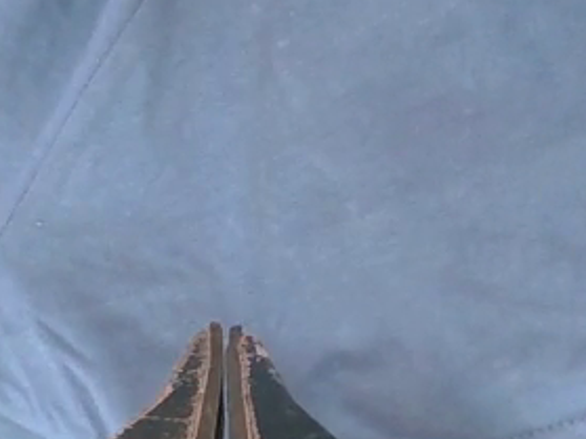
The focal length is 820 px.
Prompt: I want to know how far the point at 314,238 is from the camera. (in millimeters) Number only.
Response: 213

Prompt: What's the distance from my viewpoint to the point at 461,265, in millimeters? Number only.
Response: 213

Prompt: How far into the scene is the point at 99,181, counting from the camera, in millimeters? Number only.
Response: 214

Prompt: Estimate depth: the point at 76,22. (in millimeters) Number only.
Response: 213

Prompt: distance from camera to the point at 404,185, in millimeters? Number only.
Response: 212

